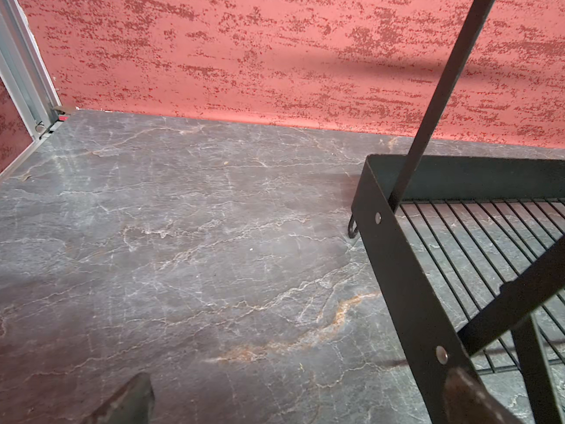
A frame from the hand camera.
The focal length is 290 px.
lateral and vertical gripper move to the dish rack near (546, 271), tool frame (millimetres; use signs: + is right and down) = [87, -28]
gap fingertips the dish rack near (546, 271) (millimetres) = 93
